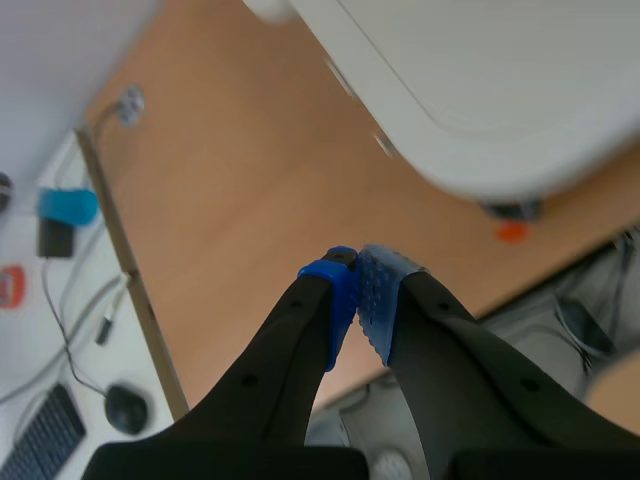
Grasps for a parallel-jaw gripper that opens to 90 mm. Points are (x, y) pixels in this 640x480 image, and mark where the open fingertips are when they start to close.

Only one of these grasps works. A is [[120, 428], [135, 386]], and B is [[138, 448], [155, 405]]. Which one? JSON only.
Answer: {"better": "A", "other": "slips"}

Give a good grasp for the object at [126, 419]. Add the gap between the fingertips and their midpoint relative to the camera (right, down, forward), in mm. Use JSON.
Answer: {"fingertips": [[119, 434], [134, 379]], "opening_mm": 88, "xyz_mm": [-292, 238, 582]}

